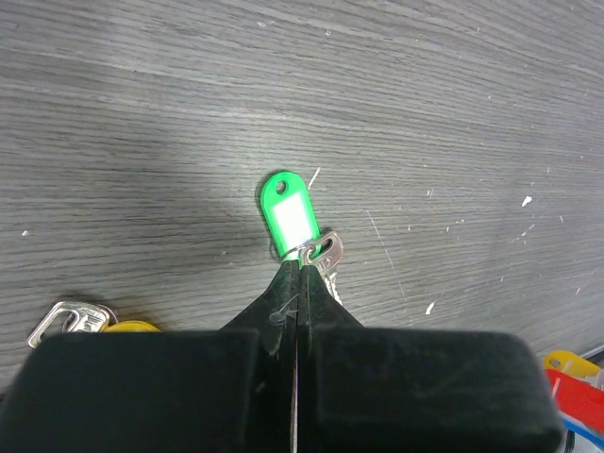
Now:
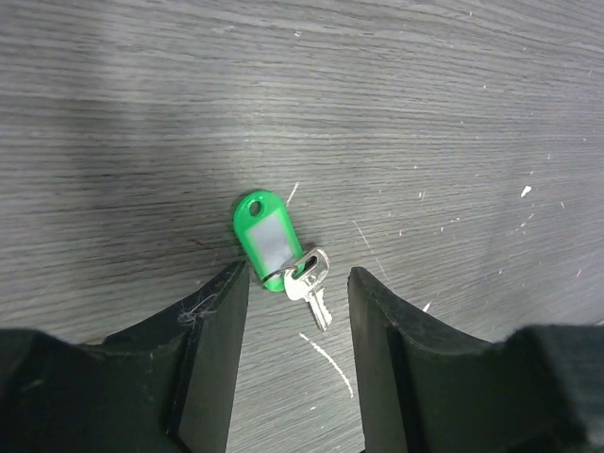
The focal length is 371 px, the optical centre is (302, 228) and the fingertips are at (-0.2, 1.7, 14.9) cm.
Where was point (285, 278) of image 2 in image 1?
[302, 257]
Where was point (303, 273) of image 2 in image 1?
[319, 254]
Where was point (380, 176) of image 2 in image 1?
[393, 170]
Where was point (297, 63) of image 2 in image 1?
[326, 59]
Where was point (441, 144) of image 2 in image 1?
[449, 147]
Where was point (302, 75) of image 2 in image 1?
[329, 70]
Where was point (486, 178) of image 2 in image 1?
[489, 184]
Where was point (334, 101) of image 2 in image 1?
[355, 96]
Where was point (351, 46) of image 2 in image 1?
[373, 49]
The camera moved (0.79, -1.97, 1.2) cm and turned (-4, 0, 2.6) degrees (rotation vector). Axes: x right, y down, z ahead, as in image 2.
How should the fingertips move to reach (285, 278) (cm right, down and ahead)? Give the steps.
In image 1: (302, 257)
Lens distortion: small
Without the rotation = (302, 257) rotated by (4, 0, -2.6) degrees = (303, 231)
Disparity in y = 231 − 278 = -47 px
Pixels from centre = 231 − 228 = 3 px
Depth = (focal length × move down − pixels from centre × move ahead) / disparity = (371 × (-1.97) − 3 × 1.2) / (-47) = (-730.87 − 3.6) / (-47) = -734.47 / (-47) = 15.6 cm
Right of the camera = (x − centre x) × depth / focal length = (285 − 302) × 15.6 / 371 = -0.7 cm
Down from the camera = (y − centre y) × depth / focal length = (278 − 228) × 15.6 / 371 = 2.1 cm
From the fingertips = (right, down, depth) − fingertips = (-0.7, 2.1, 15.6) − (-0.2, 1.7, 14.9) = (-0.5, 0.4, 0.7) cm
If I closed now, would that point be between the fingertips? yes
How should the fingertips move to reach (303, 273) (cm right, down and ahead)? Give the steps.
In image 1: (319, 254)
Lens distortion: small
Without the rotation = (319, 254) rotated by (4, 0, -2.6) degrees = (320, 227)
Disparity in y = 227 − 273 = -46 px
Pixels from centre = 227 − 228 = -1 px
Depth = (focal length × move down − pixels from centre × move ahead) / disparity = (371 × (-1.97) − (-1) × 1.2) / (-46) = (-730.87 − (-1.2)) / (-46) = -729.67 / (-46) = 15.9 cm
Right of the camera = (x − centre x) × depth / focal length = (303 − 302) × 15.9 / 371 = 0.0 cm
Down from the camera = (y − centre y) × depth / focal length = (273 − 228) × 15.9 / 371 = 1.9 cm
From the fingertips = (right, down, depth) − fingertips = (0.0, 1.9, 15.9) − (-0.2, 1.7, 14.9) = (0.2, 0.2, 1.0) cm
If I closed now, would that point be between the fingertips? yes
